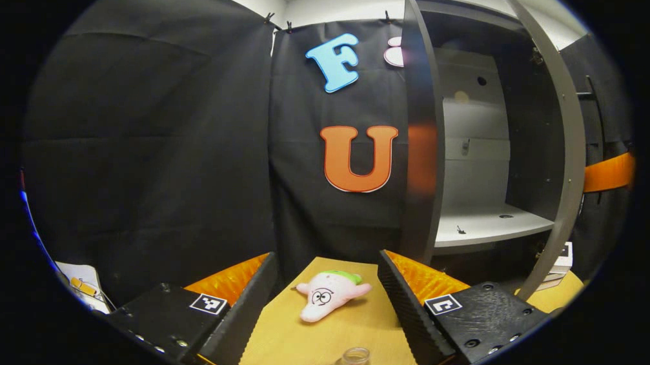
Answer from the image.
the cabinet at (x=477, y=143) camera depth: 48.3 centimetres.
dist the pink plush toy at (x=328, y=295) to the cabinet at (x=477, y=143): 65.3 centimetres.
measured distance the spot at pixel (x=208, y=53) to the spot at pixel (x=394, y=178): 91.2 centimetres.
the spot at pixel (x=205, y=86) to the spot at pixel (x=240, y=33) straight line: 34.8 centimetres.
nearer of the spot at pixel (x=261, y=301) and the spot at pixel (x=205, y=86): The spot at pixel (x=261, y=301).
